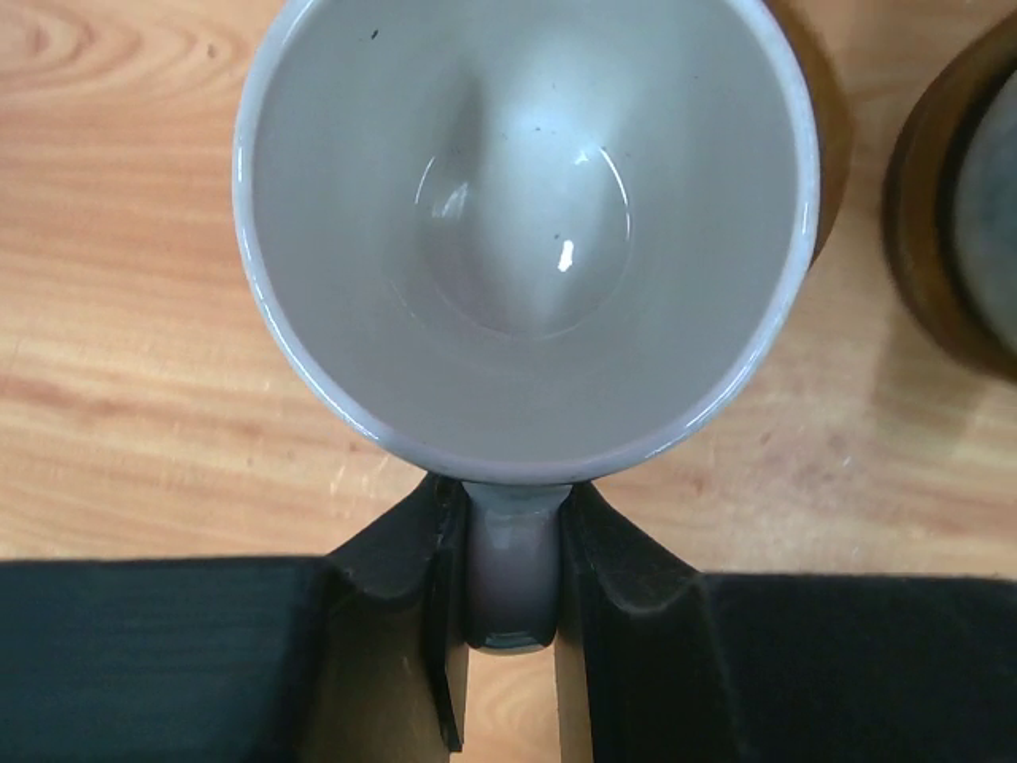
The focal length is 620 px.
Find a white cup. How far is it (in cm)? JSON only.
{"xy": [528, 215], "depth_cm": 13.2}
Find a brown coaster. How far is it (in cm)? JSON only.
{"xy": [933, 142], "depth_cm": 16.4}
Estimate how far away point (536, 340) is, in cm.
13.3
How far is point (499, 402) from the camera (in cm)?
10.7
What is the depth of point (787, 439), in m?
0.19
